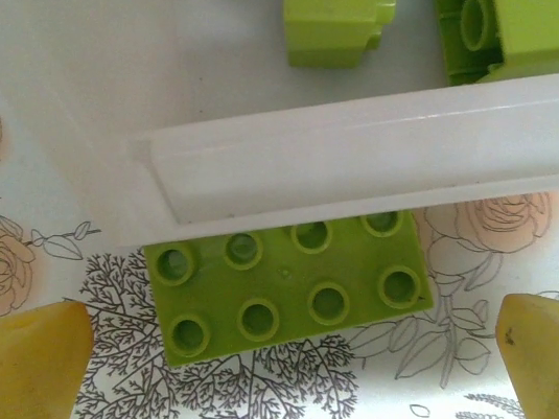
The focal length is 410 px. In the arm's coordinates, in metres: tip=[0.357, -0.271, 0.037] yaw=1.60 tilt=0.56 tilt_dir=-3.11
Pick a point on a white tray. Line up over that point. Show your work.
White tray: at (130, 38)
Spot straight below the gripper: (293, 318)
Error right in the picture ≈ -0.031 m
Error up in the picture ≈ 0.060 m
Picture right, in the arm's axes = (cos(yaw), sin(yaw)) = (cos(1.60), sin(1.60)) = (-0.029, 1.000)
Picture up, in the arm's axes = (-sin(yaw), cos(yaw)) = (-1.000, -0.029)
Move = error right * picture right + error up * picture up = -0.031 * (-0.029, 1.000) + 0.060 * (-1.000, -0.029) = (-0.059, -0.033) m
Target = tip + move = (0.357, -0.271) + (-0.059, -0.033) = (0.298, -0.304) m
Length of the move = sqrt((-0.059)^2 + (-0.033)^2) = 0.068 m
Lined up before the move (within 0.02 m)? 0.068 >= 0.02, so no
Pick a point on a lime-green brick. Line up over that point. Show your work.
Lime-green brick: at (234, 294)
Spot straight below the gripper: (293, 318)
Error right in the picture ≈ -0.013 m
Error up in the picture ≈ 0.006 m
Picture right, in the arm's axes = (cos(yaw), sin(yaw)) = (cos(1.60), sin(1.60)) = (-0.029, 1.000)
Picture up, in the arm's axes = (-sin(yaw), cos(yaw)) = (-1.000, -0.029)
Move = error right * picture right + error up * picture up = -0.013 * (-0.029, 1.000) + 0.006 * (-1.000, -0.029) = (-0.006, -0.013) m
Target = tip + move = (0.357, -0.271) + (-0.006, -0.013) = (0.351, -0.284) m
Length of the move = sqrt((-0.006)^2 + (-0.013)^2) = 0.014 m
Lined up before the move (within 0.02 m)? 0.014 < 0.02, so yes
